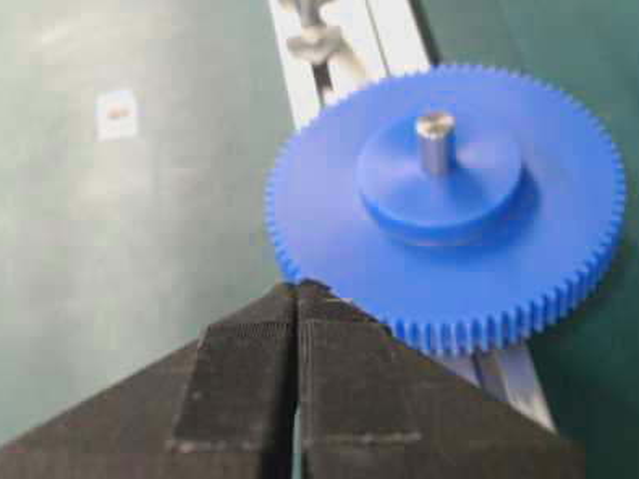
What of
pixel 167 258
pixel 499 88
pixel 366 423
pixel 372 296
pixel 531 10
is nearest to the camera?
pixel 366 423

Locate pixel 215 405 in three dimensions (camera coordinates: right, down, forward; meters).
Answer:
(-0.010, 0.017, 0.106)

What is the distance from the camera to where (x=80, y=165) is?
0.45m

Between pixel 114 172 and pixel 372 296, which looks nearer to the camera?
pixel 372 296

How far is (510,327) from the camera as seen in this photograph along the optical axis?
29.8cm

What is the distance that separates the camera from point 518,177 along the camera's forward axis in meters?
0.31

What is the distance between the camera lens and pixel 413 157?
12.85 inches

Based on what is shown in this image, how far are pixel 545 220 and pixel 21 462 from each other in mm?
242

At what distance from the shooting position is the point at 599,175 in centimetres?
32.0

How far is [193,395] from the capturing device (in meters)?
0.11

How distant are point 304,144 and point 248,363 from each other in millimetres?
237

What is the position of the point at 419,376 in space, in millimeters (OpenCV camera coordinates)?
(11, 15, 112)

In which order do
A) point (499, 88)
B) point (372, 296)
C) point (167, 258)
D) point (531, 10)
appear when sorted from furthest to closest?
point (531, 10) → point (167, 258) → point (499, 88) → point (372, 296)

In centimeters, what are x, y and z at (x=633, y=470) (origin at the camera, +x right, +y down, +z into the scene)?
(9.5, 7.0, 31.5)

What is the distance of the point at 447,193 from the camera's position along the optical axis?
0.31 metres

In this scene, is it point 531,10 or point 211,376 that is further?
point 531,10

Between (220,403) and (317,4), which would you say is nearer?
(220,403)

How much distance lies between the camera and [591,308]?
354mm

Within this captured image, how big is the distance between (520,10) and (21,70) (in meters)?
0.23

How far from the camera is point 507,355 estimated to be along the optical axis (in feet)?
1.07

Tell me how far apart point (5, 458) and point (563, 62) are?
373 mm

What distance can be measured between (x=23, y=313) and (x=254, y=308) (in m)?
0.27

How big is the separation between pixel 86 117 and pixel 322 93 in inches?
4.52
